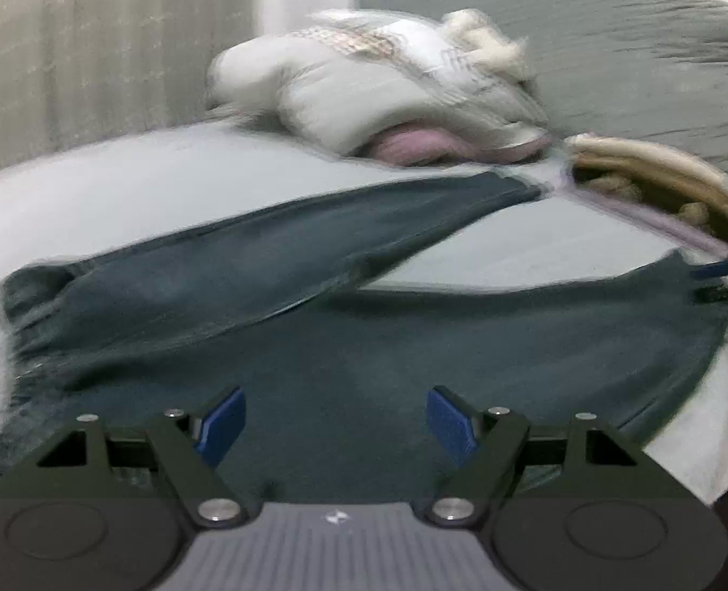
Question: So how far away from us is the spot at pixel x=382, y=486 in this picture, in cm? Leave out the unit.
Answer: 19.9

Question: Work out which of the spot at pixel x=641, y=417 and the spot at pixel x=365, y=106 is closer to the camera.
Answer: spot at pixel x=641, y=417

Question: Estimate, in the real 3D scene, the distance from the spot at pixel x=527, y=176 to the spot at pixel x=641, y=417. (in cm) Leave out the unit.
Answer: 72.1

Question: Of the spot at pixel x=352, y=303 and the spot at pixel x=527, y=176, which is a longer way from the camera?
Answer: spot at pixel x=527, y=176

Question: Depth estimate for the spot at pixel x=418, y=401, please. (in cm) Leave out the unit.
Answer: 25.5

